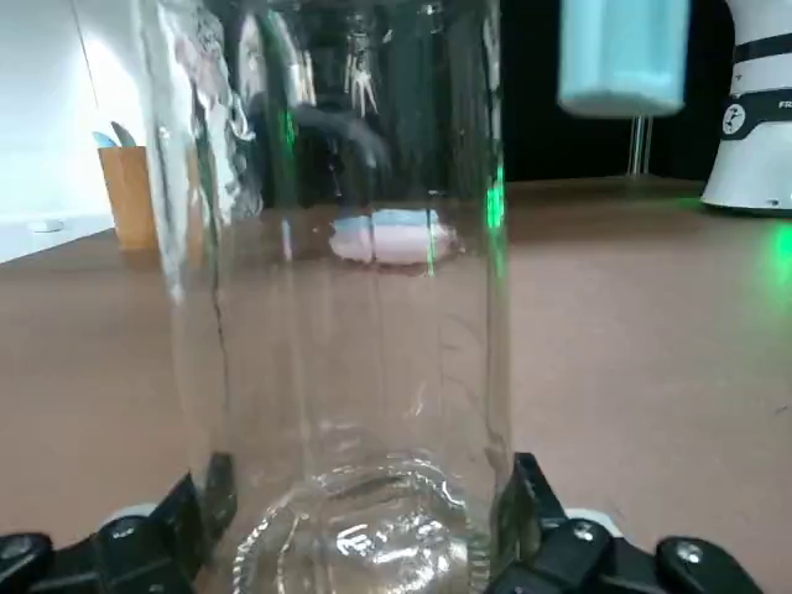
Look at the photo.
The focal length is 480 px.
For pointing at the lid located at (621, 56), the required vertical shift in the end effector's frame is up.
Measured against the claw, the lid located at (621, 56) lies right.
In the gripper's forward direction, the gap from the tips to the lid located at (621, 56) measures 13.1 centimetres.
